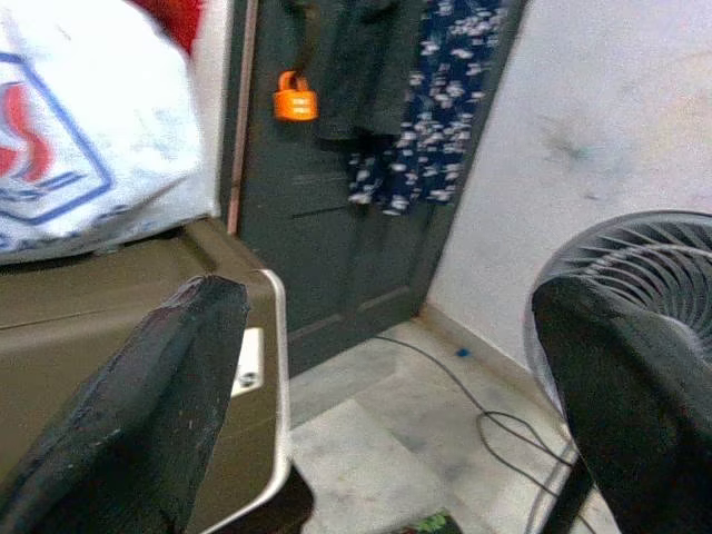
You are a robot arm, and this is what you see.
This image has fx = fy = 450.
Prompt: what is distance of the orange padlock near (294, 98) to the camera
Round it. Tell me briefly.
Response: 0.76 meters from the camera.

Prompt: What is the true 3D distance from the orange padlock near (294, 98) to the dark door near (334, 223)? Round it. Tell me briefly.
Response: ~0.32 meters

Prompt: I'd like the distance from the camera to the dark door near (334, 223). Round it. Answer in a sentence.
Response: I'd estimate 1.02 meters.

